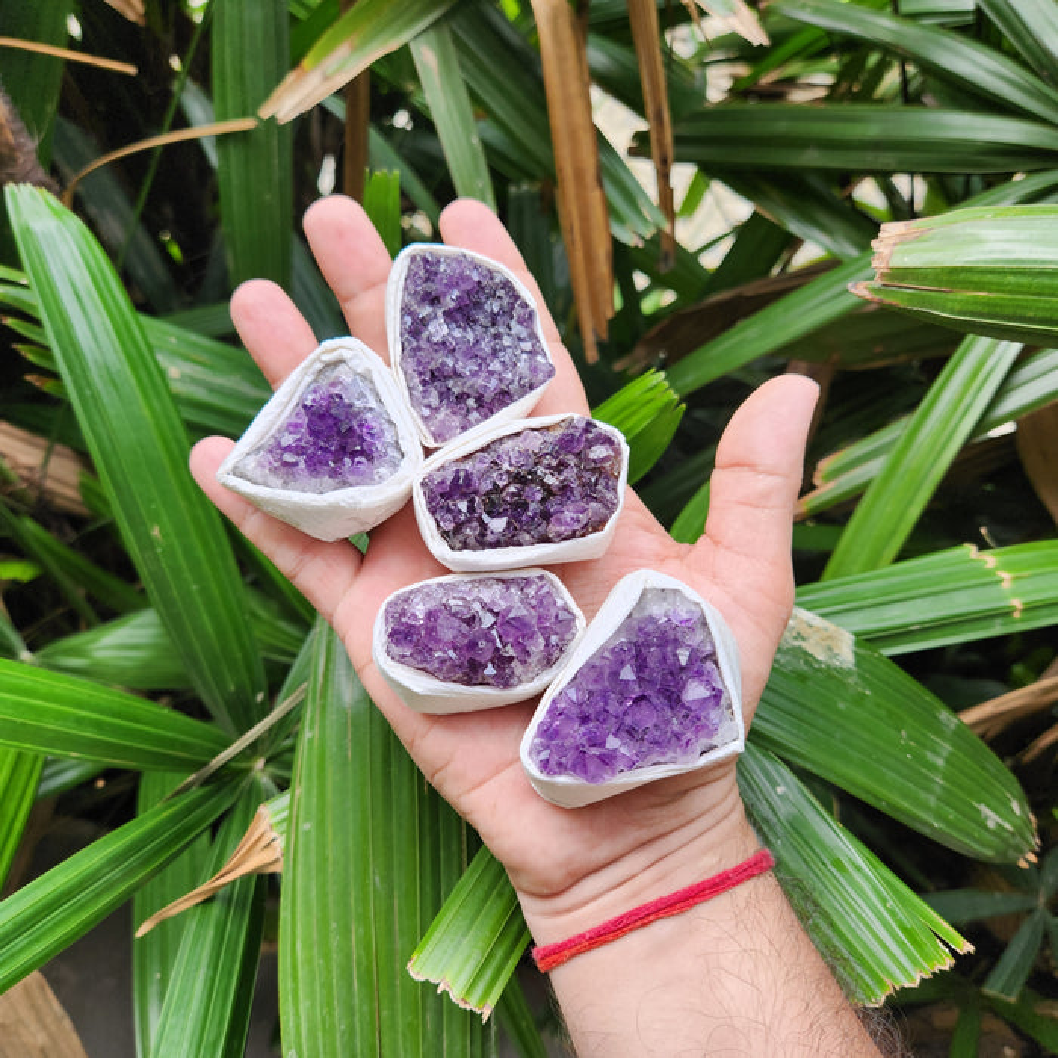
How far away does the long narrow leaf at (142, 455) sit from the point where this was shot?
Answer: Roughly 362 millimetres
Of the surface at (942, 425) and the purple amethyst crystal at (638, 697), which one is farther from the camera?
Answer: The surface at (942, 425)
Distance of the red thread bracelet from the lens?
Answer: Roughly 329 millimetres
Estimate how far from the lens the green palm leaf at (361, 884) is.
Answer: Roughly 329 millimetres
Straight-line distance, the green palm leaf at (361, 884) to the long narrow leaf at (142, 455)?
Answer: Roughly 135 millimetres
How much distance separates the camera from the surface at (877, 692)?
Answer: Roughly 357 millimetres
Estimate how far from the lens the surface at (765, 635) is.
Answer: Roughly 345 millimetres
